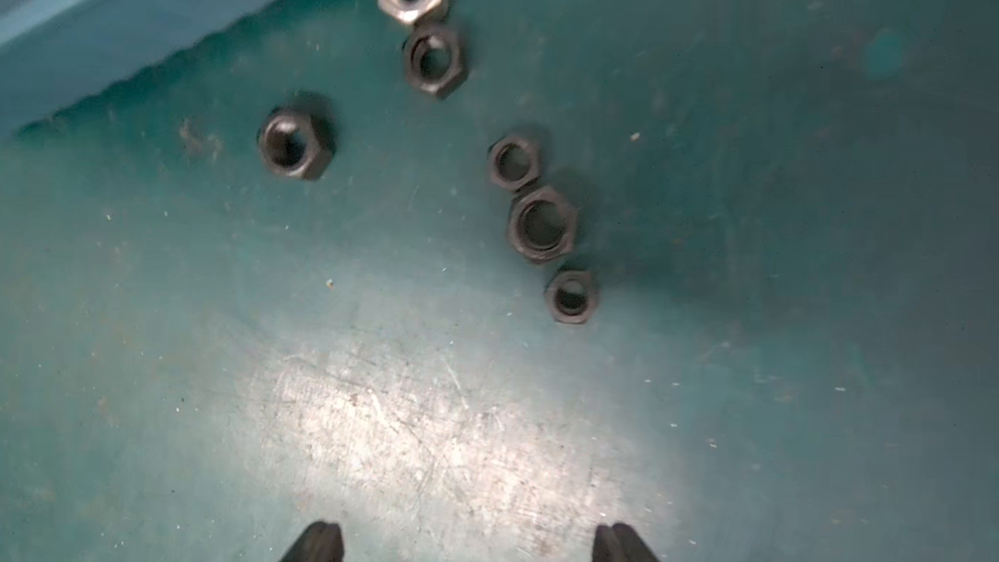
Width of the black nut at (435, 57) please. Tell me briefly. 2.2 cm wide.
